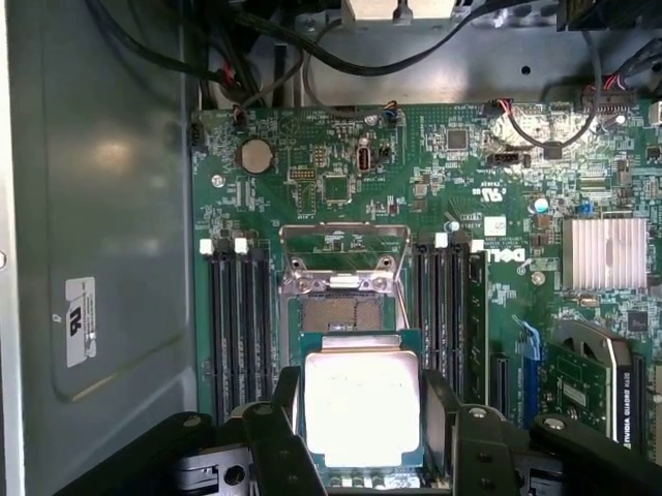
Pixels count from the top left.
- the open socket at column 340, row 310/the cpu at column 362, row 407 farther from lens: the open socket
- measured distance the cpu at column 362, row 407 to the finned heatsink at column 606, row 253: 19cm
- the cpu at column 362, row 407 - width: 4cm
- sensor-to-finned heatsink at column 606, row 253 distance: 24cm
